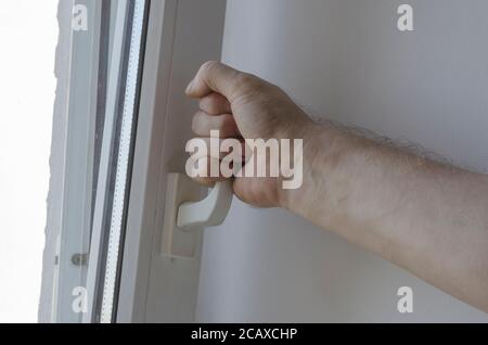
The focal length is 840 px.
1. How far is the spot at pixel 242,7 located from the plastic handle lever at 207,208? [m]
Just about 0.172 metres.
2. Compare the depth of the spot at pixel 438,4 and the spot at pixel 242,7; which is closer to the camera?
The closer one is the spot at pixel 438,4.
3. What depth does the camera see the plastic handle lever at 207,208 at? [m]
Maybe 0.616 metres.
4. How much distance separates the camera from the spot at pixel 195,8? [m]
Somewhere near 0.609 metres.
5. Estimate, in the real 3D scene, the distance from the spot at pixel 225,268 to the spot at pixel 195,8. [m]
Best guess: 0.234 metres.
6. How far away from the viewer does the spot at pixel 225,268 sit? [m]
Somewhere near 0.725 metres.
